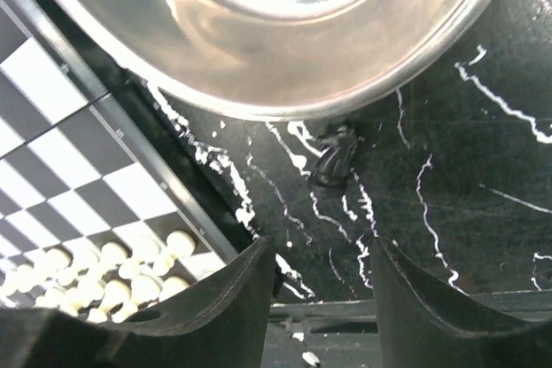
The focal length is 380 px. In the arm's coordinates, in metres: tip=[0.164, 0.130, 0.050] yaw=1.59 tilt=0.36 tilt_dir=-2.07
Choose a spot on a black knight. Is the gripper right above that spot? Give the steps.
Black knight: at (336, 157)
Going straight down, the gripper lands at: (350, 187)
Gap right in the picture ≈ -0.005 m
Gap up in the picture ≈ 0.021 m
Picture right, in the arm's axes = (cos(yaw), sin(yaw)) = (cos(1.59), sin(1.59)) = (-0.019, 1.000)
Picture up, in the arm's axes = (-sin(yaw), cos(yaw)) = (-1.000, -0.019)
Move = gap right * picture right + gap up * picture up = -0.005 * (-0.019, 1.000) + 0.021 * (-1.000, -0.019) = (-0.021, -0.005) m
Goal = tip + move = (0.164, 0.130) + (-0.021, -0.005) = (0.143, 0.125) m
Length of the move = sqrt((-0.021)^2 + (-0.005)^2) = 0.022 m
Lined up (within 0.02 m)? 0.022 >= 0.02, so no
